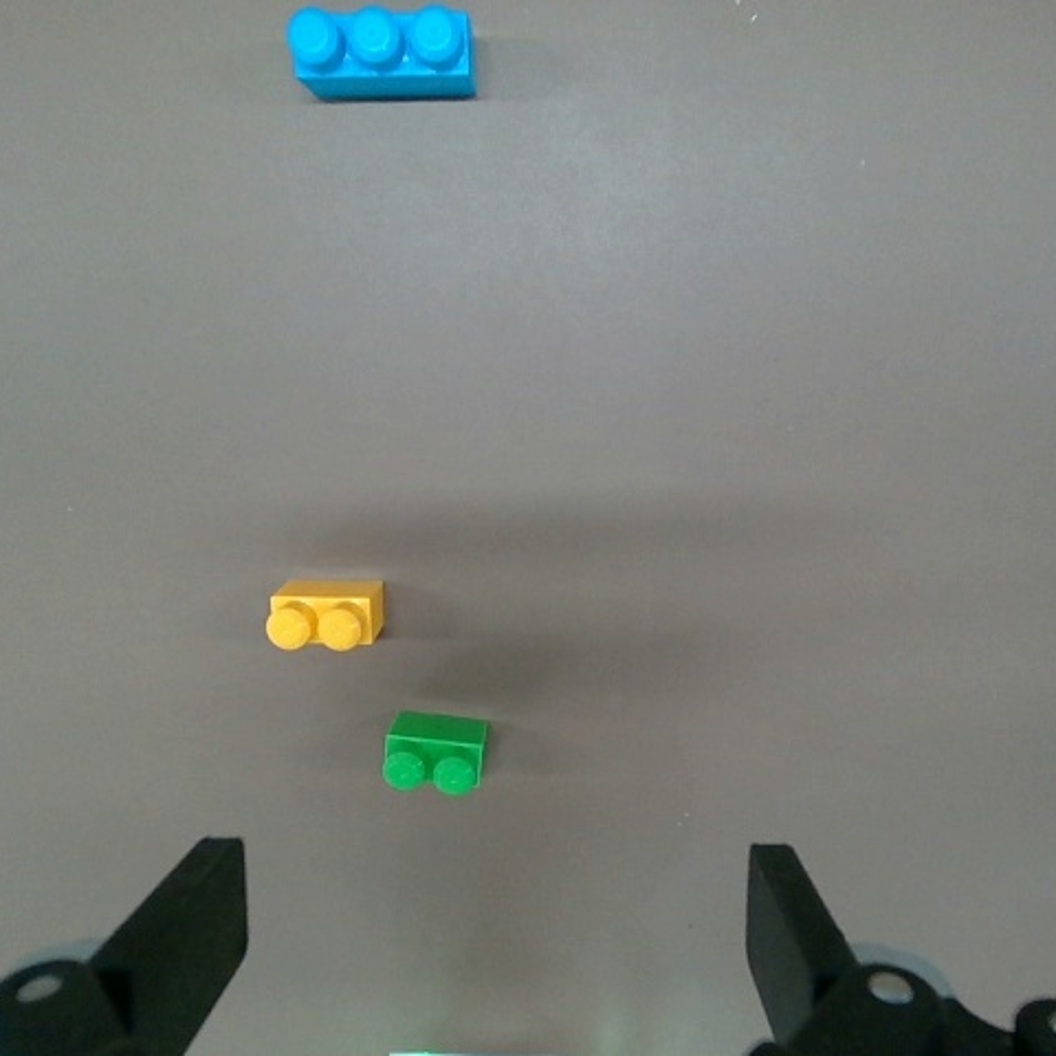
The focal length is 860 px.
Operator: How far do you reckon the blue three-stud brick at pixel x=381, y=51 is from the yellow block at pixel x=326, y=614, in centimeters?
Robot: 31.3 centimetres
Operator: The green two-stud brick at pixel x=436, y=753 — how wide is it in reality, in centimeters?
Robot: 6.5 centimetres
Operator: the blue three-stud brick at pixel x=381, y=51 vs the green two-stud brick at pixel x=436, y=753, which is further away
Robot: The green two-stud brick
